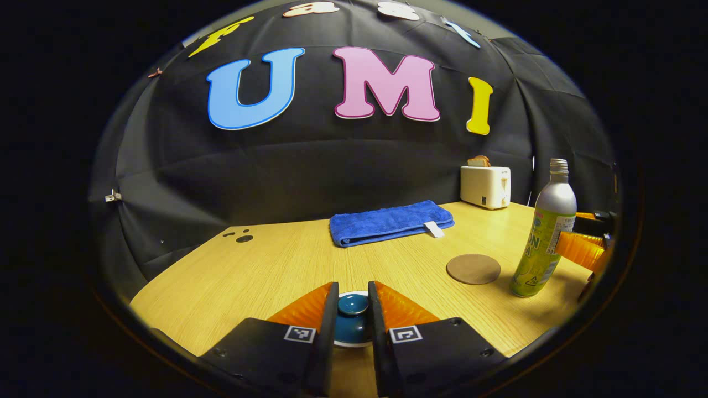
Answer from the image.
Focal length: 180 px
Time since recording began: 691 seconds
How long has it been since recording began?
691 seconds
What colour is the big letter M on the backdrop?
Pink
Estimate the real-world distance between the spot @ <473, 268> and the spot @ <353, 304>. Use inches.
8.4 inches
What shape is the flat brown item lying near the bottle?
It is a flat, round disc.
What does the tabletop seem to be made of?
The tabletop seems to be made of light wood.
